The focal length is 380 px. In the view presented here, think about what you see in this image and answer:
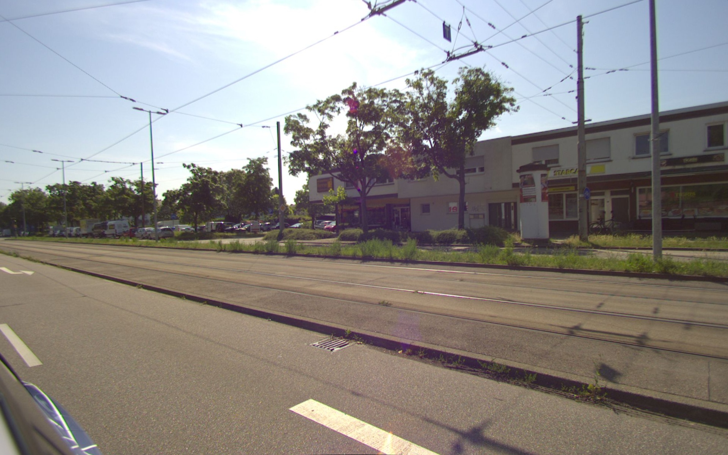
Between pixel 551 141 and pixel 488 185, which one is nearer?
pixel 551 141

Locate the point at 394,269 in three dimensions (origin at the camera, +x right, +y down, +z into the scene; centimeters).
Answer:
(110, 128, 1166)

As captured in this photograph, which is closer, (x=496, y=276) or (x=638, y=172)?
(x=496, y=276)

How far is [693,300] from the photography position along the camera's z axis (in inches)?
243

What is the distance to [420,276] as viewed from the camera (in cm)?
1002

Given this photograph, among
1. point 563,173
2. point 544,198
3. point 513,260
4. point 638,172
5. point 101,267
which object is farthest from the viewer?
point 563,173

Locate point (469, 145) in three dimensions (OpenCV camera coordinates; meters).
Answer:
(7.93, -5.61, 26.97)

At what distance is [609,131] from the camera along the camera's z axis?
2337 cm

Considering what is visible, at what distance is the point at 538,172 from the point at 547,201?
1.55 m

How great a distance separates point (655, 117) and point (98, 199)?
75.6 meters

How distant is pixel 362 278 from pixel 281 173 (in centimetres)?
2628

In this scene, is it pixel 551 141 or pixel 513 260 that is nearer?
pixel 513 260

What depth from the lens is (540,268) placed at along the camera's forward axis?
32.3 ft

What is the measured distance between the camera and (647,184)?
939 inches

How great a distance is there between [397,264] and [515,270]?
3.70m

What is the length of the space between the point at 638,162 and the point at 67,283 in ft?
92.6

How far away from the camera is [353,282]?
9247mm

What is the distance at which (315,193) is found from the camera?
135 ft

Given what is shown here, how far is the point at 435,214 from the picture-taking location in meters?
33.6

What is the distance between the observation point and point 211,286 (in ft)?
31.5

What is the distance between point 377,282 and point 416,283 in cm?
92

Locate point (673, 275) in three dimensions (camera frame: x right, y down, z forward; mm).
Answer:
(6778, 1033, 8126)

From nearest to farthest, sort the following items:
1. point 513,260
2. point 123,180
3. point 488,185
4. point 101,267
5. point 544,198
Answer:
point 513,260 < point 101,267 < point 544,198 < point 488,185 < point 123,180
